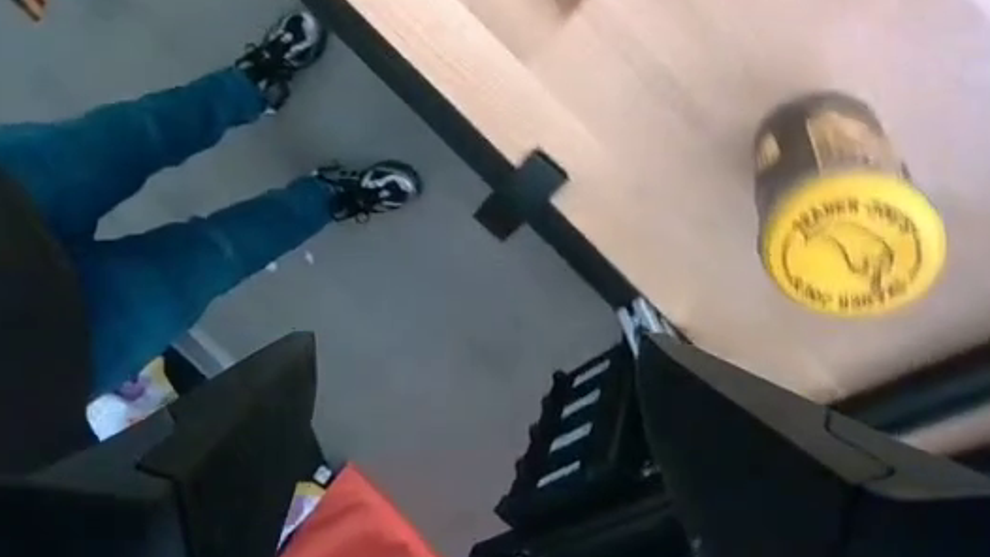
Q1. Fingertips to the yellow-lidded jar, what's the distance (inches)?
A1. 6.0 inches

